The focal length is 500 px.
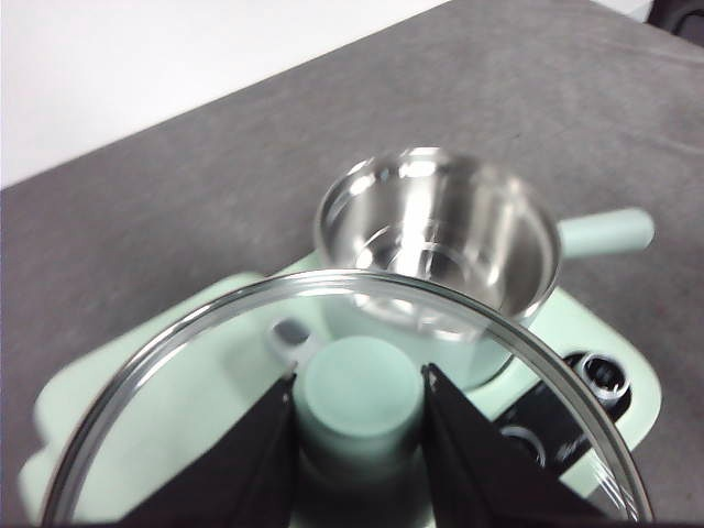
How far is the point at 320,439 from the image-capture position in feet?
0.314

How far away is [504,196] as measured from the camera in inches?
13.82

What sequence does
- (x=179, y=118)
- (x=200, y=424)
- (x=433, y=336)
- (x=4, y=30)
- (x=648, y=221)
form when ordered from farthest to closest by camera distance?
1. (x=179, y=118)
2. (x=4, y=30)
3. (x=648, y=221)
4. (x=433, y=336)
5. (x=200, y=424)

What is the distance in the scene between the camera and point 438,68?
0.683 m

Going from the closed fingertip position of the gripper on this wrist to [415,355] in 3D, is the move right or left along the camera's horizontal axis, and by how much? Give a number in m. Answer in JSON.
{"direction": "right", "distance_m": 0.023}

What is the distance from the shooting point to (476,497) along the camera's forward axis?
71 millimetres

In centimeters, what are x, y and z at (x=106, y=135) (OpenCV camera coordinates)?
(-28.9, -14.7, 57.2)

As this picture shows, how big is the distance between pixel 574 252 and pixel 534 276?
0.156ft

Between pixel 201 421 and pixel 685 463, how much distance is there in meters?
0.369

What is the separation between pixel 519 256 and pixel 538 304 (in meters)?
0.071

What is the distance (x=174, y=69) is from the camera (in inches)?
22.67

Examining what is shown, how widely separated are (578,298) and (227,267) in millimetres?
326

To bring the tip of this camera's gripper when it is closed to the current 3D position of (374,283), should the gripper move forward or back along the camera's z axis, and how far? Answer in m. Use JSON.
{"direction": "forward", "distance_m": 0.051}

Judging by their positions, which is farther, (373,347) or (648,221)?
(648,221)

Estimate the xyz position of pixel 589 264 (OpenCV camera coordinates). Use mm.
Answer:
(220, 0, 482)

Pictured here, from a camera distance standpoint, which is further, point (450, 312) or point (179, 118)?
point (179, 118)

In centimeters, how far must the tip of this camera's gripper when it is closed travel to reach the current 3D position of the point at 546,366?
7.0

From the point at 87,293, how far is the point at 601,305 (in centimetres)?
46.3

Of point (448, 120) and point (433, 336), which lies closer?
point (433, 336)

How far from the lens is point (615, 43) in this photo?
728mm

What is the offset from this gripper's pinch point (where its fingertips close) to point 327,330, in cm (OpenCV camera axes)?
(-1.3, -0.6, 5.6)

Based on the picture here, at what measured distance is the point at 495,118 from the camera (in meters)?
0.619

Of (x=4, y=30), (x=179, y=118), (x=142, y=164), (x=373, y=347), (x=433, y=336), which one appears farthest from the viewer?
(x=179, y=118)

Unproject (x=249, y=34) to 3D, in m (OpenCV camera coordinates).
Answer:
(-0.135, -0.280, 0.611)

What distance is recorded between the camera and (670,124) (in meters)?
0.613

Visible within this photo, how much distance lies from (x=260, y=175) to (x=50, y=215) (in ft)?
0.702

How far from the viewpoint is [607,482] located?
142mm
